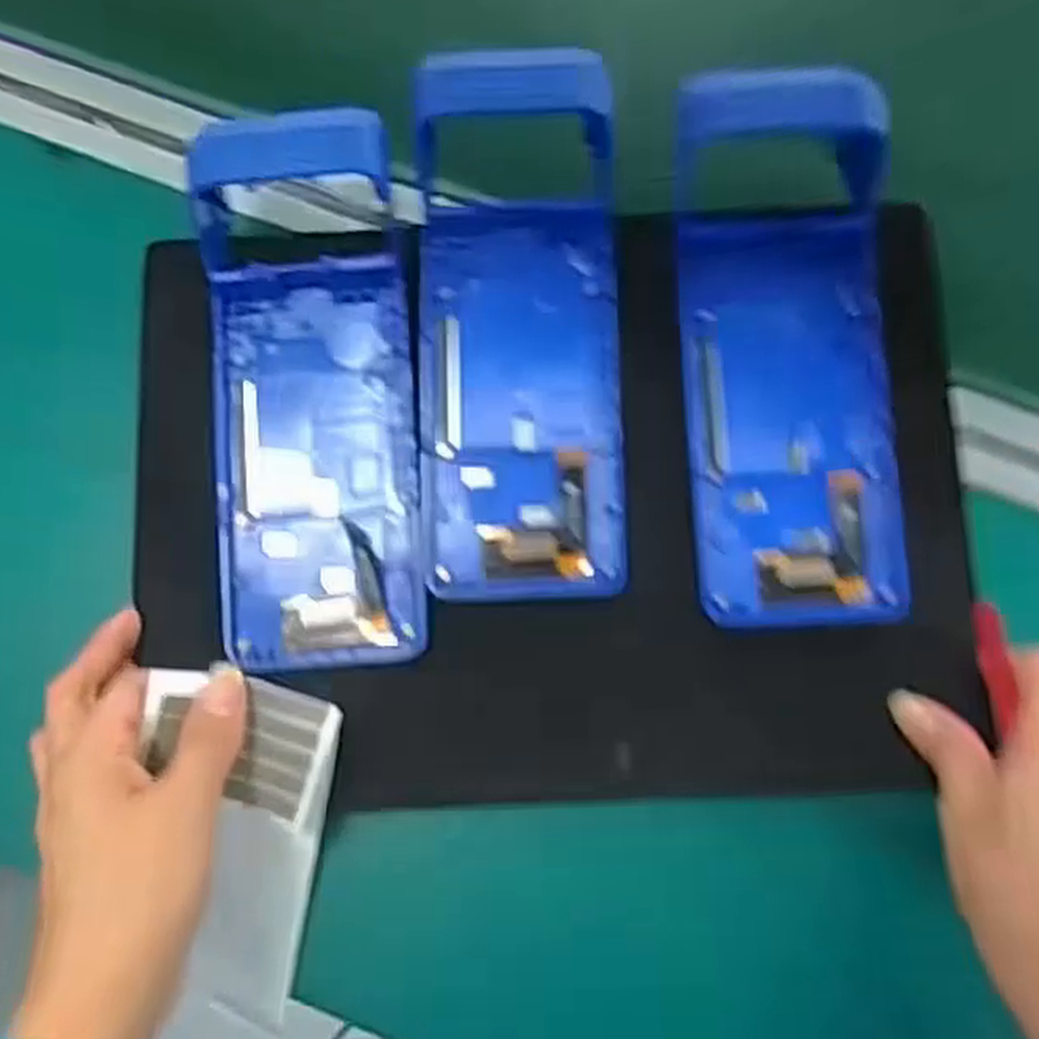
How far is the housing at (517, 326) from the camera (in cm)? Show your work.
Edge pixels: (511, 51), (528, 600)
True span ≈ 22.8 cm
Span in pixels = √((528 − 511)² + (600 − 51)²) = 549 px
Focal length ≈ 990 px
Distance from the camera = focal length × true span ÷ span in pixels = 990 × 22.8 ÷ 549 = 41.1 cm
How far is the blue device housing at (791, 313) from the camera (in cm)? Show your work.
Edge pixels: (777, 70), (802, 626)
True span ≈ 22.8 cm
Span in pixels = √((802 − 777)² + (626 − 70)²) = 557 px
Distance from the camera = focal length × true span ÷ span in pixels = 990 × 22.8 ÷ 557 = 40.5 cm
